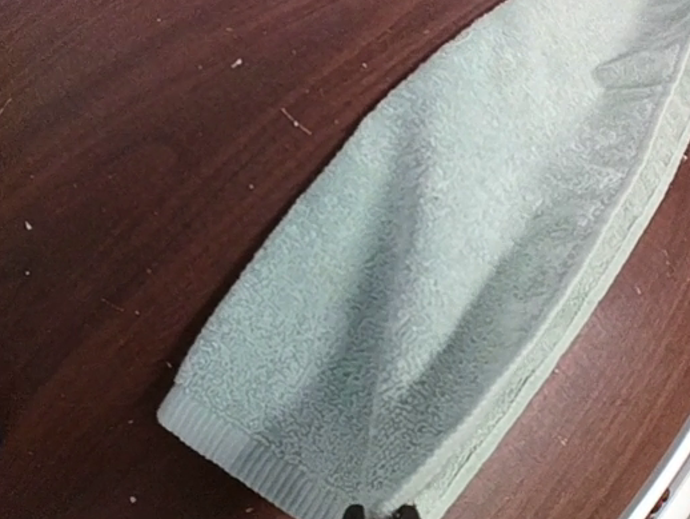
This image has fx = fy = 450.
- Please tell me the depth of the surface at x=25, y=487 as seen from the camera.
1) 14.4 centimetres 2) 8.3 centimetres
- 1) 14.4 centimetres
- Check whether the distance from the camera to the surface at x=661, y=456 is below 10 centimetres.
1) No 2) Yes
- 1) No
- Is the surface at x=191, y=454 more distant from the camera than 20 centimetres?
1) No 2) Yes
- 1) No
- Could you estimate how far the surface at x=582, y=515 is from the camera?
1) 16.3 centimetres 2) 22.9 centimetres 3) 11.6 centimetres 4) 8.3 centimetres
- 1) 16.3 centimetres
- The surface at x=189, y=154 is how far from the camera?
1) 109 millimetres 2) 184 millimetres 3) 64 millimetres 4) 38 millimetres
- 2) 184 millimetres
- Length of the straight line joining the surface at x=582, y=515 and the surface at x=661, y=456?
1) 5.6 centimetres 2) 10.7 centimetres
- 1) 5.6 centimetres
